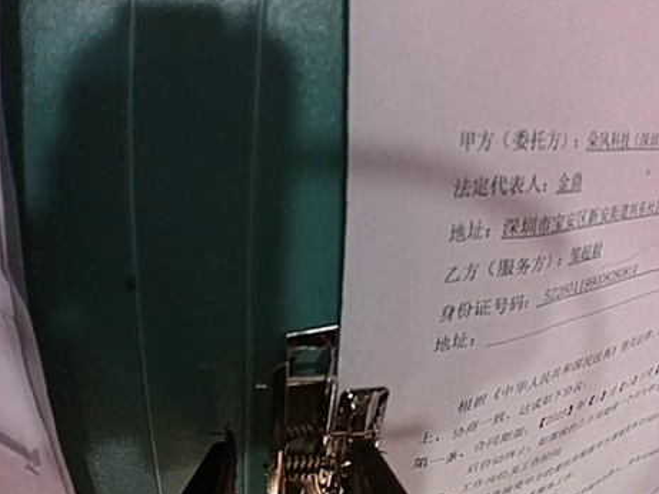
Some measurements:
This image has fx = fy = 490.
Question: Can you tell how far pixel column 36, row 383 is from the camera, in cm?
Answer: Pixel column 36, row 383 sits 7.7 centimeters from the camera.

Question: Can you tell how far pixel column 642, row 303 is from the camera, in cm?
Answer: Pixel column 642, row 303 sits 12.2 centimeters from the camera.

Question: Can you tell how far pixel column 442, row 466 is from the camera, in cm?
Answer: Pixel column 442, row 466 sits 11.6 centimeters from the camera.

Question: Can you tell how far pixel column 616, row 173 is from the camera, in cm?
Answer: Pixel column 616, row 173 sits 10.0 centimeters from the camera.

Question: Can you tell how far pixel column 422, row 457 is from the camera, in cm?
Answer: Pixel column 422, row 457 sits 11.2 centimeters from the camera.

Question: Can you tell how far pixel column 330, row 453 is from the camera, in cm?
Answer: Pixel column 330, row 453 sits 9.8 centimeters from the camera.

